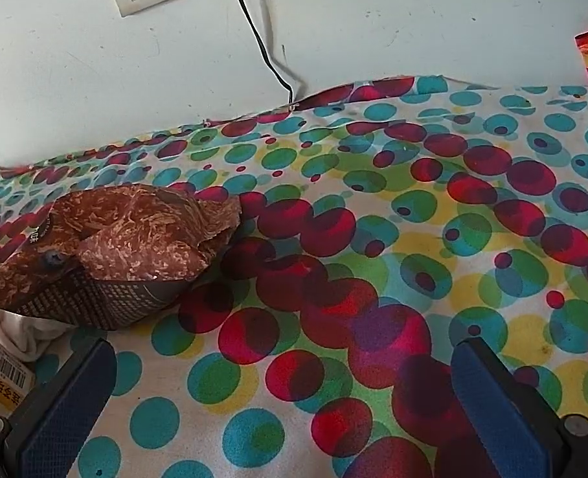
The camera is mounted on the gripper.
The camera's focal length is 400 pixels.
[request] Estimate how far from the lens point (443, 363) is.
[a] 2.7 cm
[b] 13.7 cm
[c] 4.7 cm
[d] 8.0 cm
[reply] b
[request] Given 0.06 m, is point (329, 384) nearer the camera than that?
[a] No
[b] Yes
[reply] a
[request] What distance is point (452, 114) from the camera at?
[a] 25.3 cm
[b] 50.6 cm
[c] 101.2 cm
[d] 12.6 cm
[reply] a
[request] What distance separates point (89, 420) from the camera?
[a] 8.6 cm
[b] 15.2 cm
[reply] a
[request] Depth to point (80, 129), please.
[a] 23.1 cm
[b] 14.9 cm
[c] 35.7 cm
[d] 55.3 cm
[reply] c
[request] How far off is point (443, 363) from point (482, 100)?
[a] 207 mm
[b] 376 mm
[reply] a
